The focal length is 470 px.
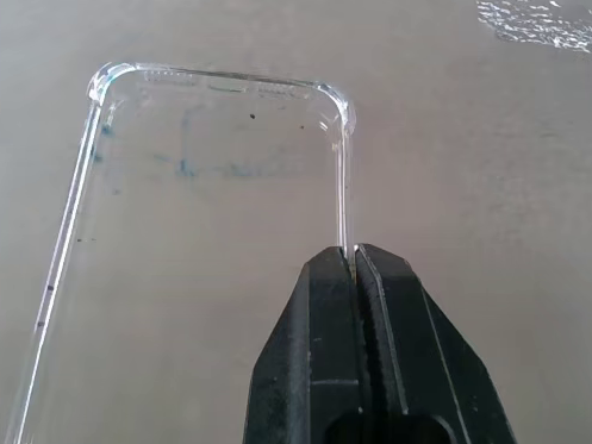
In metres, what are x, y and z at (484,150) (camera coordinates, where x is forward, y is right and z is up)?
(0.189, 0.077, 0.029)

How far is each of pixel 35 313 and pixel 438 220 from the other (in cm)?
13.0

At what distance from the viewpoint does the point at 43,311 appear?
0.129 metres

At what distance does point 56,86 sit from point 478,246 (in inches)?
6.45

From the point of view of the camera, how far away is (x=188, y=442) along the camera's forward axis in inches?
4.55

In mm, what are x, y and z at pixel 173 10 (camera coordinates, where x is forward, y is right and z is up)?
(212, -55, 95)

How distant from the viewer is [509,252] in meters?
0.162

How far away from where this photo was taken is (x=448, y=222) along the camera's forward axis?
0.543 ft

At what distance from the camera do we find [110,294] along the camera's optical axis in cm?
13.3

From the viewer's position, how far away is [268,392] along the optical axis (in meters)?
0.061

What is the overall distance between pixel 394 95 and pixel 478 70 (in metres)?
0.052

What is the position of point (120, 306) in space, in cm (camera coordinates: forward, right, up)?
(13.2, -4.9, -2.4)

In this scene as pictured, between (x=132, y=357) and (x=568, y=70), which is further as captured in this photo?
(x=568, y=70)

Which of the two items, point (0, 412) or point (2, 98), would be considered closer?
point (0, 412)

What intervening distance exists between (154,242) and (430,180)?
0.101 metres

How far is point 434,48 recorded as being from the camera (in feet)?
0.739

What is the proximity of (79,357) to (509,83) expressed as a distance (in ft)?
0.688

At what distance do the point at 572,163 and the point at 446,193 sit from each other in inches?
2.51

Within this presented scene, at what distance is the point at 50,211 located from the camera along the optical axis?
0.146 m

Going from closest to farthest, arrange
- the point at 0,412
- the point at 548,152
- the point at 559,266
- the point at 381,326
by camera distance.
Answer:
the point at 381,326 < the point at 0,412 < the point at 559,266 < the point at 548,152

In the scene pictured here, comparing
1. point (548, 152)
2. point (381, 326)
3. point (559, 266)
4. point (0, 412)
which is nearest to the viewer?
point (381, 326)

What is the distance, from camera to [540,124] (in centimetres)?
20.4
